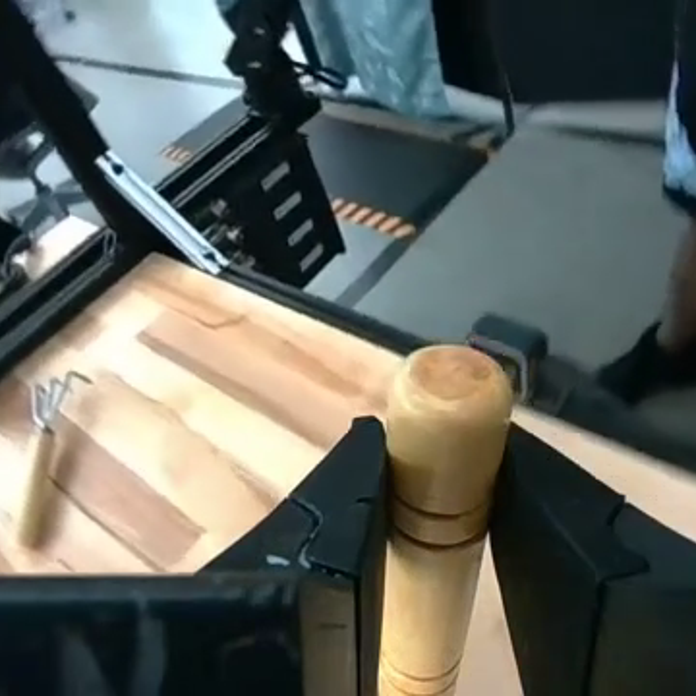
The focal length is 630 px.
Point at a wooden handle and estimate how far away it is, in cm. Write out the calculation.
Location: (37, 492)
Edges: (26, 545), (49, 430)
Size in the image = sqrt((49 - 26)**2 + (545 - 430)**2) = 117 px
Actual size ~ 9.5 cm
Distance from the camera = focal length * actual size / size in the image = 630 * 9.5 / 117 = 51.2 cm
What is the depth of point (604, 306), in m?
1.551
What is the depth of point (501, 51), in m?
2.071
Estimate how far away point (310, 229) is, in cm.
82.6
